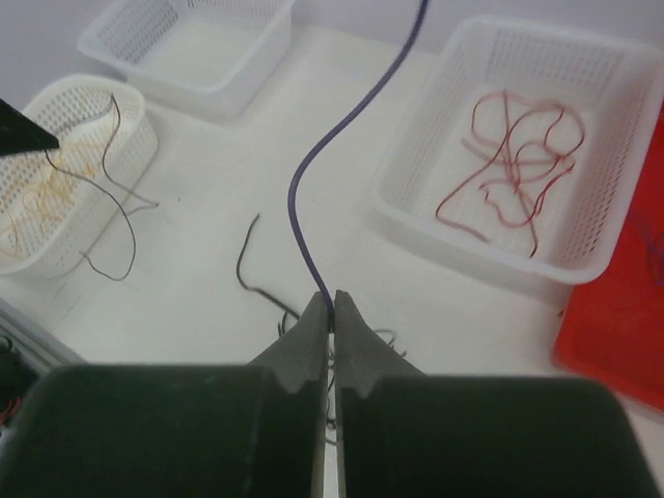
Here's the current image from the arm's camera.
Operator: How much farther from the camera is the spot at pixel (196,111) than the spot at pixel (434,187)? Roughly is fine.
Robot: 5 in
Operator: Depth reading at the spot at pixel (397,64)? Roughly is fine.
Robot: 27 in
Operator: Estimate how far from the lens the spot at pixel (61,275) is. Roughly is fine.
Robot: 25 in
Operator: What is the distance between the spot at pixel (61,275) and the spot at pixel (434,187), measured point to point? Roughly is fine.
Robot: 23 in
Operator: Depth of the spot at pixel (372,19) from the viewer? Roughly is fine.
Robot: 27 in
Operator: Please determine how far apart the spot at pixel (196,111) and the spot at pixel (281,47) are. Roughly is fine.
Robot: 7 in
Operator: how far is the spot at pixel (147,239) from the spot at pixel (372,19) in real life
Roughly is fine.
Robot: 21 in
